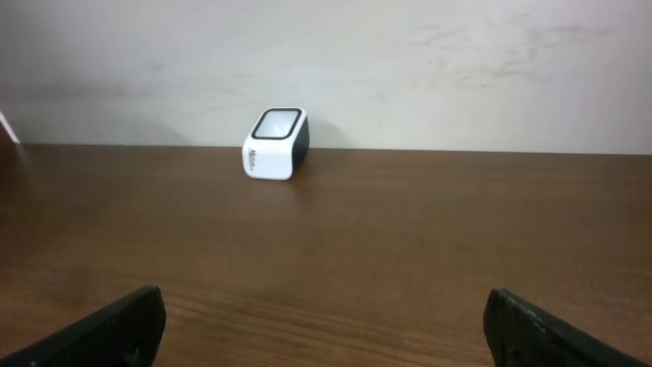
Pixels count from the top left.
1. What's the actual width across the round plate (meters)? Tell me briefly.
I don't see the round plate anywhere in the frame.
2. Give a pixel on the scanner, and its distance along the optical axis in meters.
(275, 143), 0.538m
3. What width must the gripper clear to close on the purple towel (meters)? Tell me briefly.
I don't see the purple towel anywhere in the frame.
